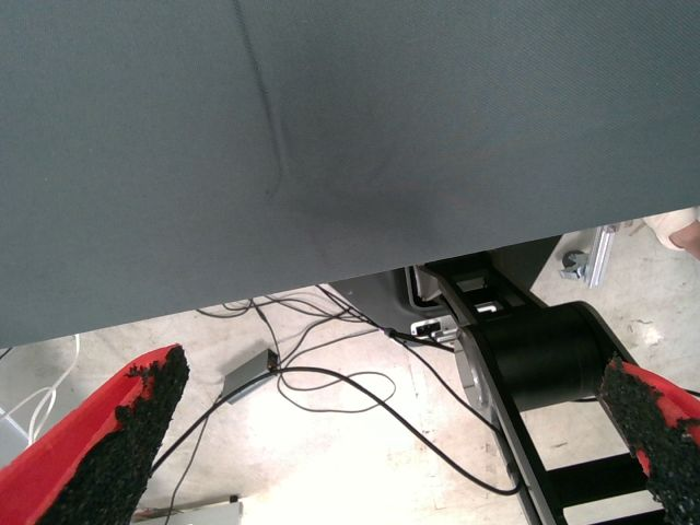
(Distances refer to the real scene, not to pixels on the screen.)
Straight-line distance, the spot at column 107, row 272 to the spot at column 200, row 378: 155.0 cm.
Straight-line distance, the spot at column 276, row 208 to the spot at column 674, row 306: 174.8 cm.
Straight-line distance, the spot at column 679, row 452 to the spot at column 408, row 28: 18.7 cm.
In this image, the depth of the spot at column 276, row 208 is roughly 23.3 cm.
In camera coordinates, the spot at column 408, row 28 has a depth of 19.3 cm.
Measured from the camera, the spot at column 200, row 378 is 165.8 cm away.
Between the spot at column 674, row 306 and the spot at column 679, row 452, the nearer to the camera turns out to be the spot at column 679, row 452.
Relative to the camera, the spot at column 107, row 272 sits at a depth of 24.3 cm.
